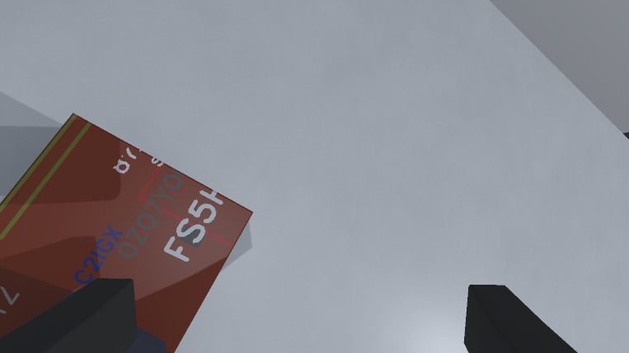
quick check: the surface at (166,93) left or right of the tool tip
Left, that's it.
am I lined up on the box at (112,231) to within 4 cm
No
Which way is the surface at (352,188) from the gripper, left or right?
The surface at (352,188)? right.
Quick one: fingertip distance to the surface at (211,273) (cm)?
It measures 10.8 cm.
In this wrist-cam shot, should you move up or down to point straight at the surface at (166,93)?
Up, in the camera frame.
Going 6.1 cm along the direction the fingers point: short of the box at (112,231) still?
Yes
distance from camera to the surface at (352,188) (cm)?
Roughly 31.8 cm from the viewpoint.
